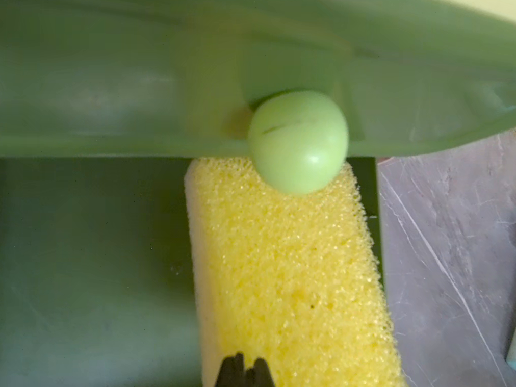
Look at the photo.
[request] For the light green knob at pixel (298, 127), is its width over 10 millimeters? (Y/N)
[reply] Y
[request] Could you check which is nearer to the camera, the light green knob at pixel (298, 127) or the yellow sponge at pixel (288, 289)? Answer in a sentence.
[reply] The light green knob is closest.
